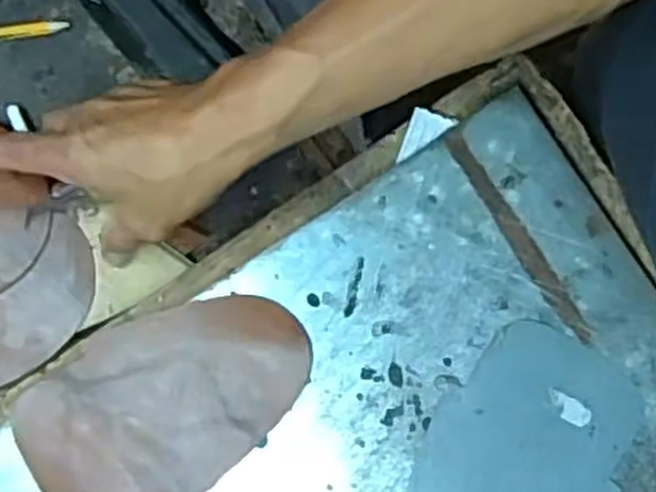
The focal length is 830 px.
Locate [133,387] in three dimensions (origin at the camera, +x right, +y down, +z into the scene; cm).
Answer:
(-10.6, 7.9, 46.6)

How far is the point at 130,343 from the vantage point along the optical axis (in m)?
0.472

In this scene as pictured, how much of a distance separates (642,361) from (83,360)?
0.310m

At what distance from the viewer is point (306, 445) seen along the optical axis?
45.8 centimetres

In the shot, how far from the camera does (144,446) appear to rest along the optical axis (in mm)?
463

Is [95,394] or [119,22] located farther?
[119,22]

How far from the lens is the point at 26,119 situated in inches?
20.78

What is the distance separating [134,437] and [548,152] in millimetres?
280

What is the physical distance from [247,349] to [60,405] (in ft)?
0.355

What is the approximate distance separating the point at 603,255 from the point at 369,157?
0.469 feet

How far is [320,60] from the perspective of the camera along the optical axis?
0.387 meters

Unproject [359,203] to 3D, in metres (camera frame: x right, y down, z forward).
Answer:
(0.019, -0.023, 0.472)

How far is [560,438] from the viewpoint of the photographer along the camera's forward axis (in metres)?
0.443

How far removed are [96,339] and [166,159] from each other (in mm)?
124

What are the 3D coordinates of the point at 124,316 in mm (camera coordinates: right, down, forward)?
(-114, 41, 482)

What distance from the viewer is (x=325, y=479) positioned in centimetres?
45.3

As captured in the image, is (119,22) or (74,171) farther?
(119,22)

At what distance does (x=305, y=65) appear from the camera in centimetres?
38.9

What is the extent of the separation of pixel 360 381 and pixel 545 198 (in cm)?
14.6

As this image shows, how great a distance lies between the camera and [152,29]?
20.77 inches

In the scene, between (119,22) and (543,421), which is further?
(119,22)
